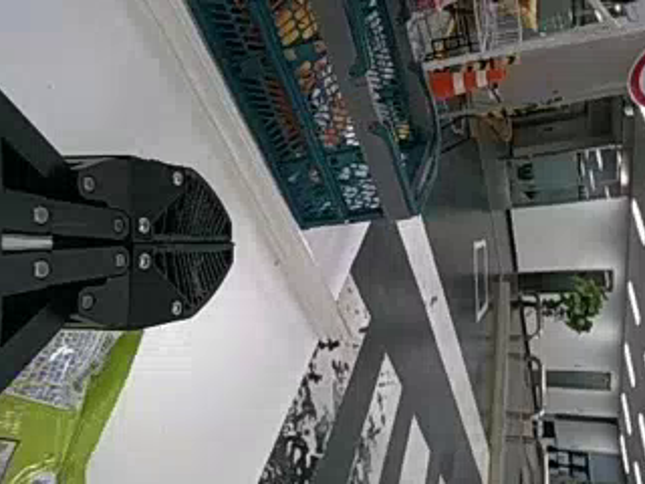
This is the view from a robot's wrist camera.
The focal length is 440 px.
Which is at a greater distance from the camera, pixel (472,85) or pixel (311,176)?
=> Pixel (472,85) is farther.
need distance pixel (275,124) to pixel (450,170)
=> Somewhere around 15.6 feet.
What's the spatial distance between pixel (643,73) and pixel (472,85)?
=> Just about 3.6 feet.
